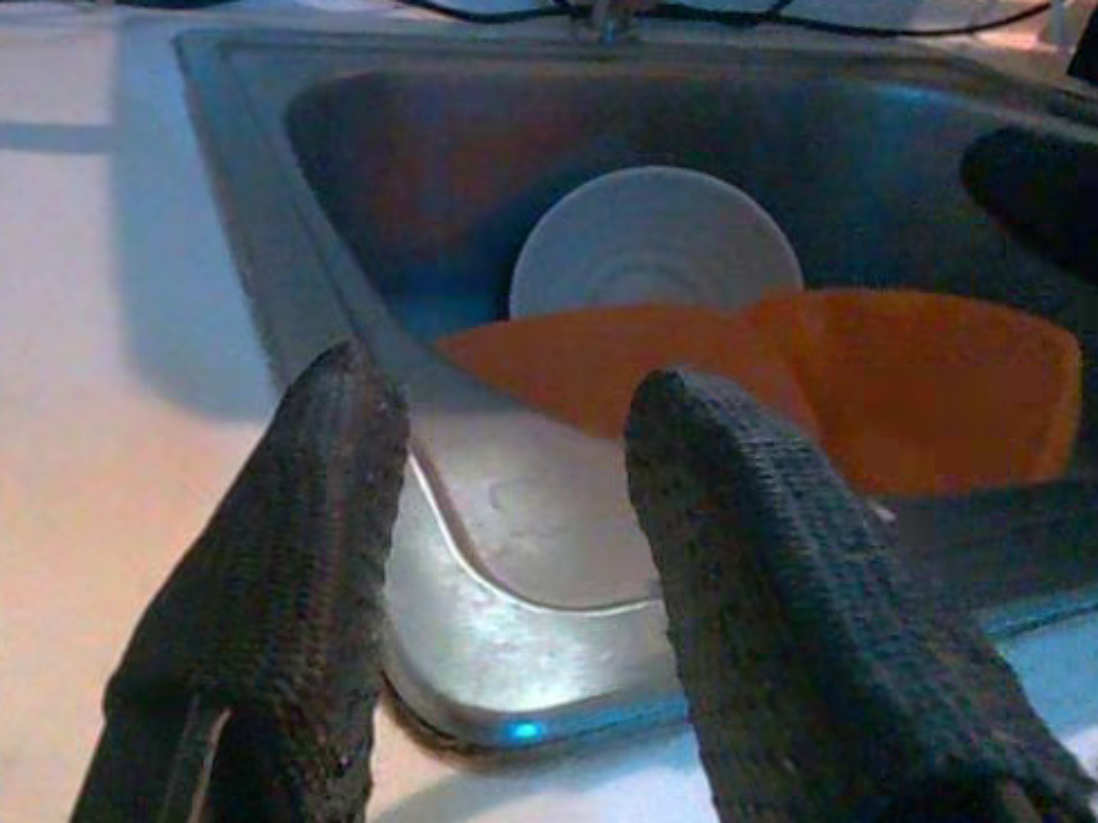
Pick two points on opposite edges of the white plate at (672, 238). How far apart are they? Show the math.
True size ≈ 15.2 cm
Edges: (526, 243), (783, 235)
Size in the image = √((783 - 526)² + (243 - 235)²) = 257 px
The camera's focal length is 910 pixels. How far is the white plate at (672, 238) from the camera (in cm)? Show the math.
Depth = focal length · true size / size in the image = 910 · 15.2 / 257 = 53.8 cm
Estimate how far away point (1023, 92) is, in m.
0.585
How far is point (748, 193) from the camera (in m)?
0.605
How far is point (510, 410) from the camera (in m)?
0.198
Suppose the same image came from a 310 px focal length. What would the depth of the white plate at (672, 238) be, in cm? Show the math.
Depth = focal length · true size / size in the image = 310 · 15.2 / 257 = 18.3 cm
